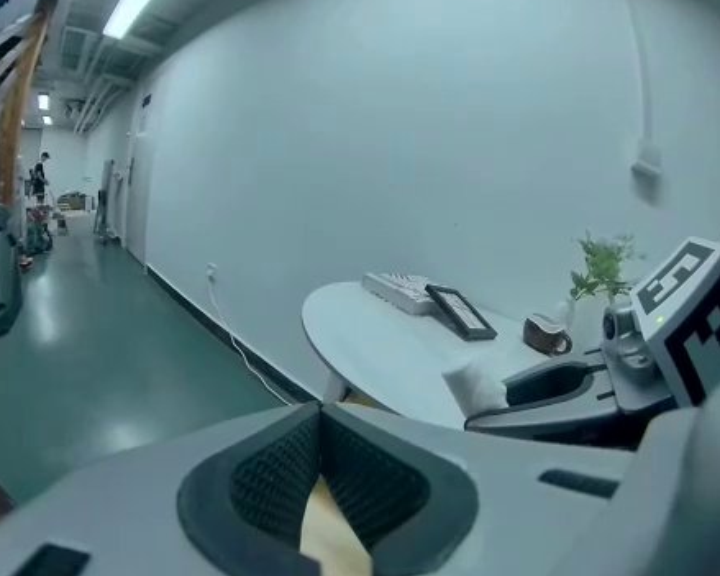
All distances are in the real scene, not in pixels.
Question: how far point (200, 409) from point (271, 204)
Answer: about 0.992 meters

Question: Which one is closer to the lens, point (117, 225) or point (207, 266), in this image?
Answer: point (207, 266)

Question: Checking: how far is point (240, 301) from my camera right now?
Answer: about 1.239 meters

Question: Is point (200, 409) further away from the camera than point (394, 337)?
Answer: yes

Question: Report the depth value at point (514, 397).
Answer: about 0.185 meters

